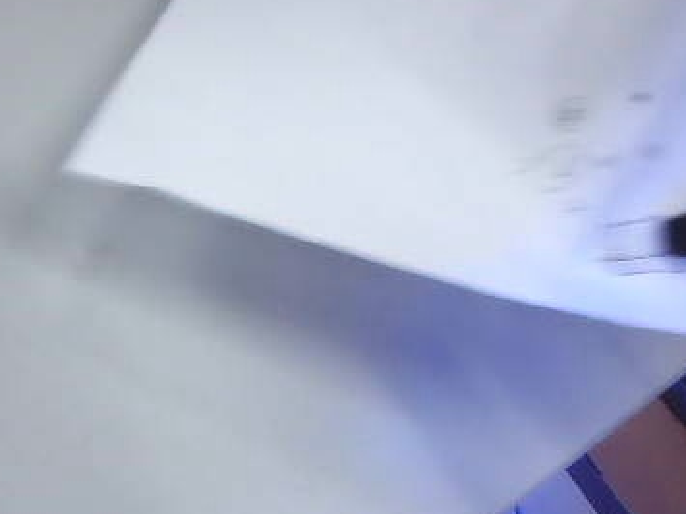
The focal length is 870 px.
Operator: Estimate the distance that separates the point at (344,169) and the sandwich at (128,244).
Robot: I don't see any sandwich in this image.
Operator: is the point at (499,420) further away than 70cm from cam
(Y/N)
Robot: N.
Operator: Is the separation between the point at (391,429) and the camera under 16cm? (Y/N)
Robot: N.
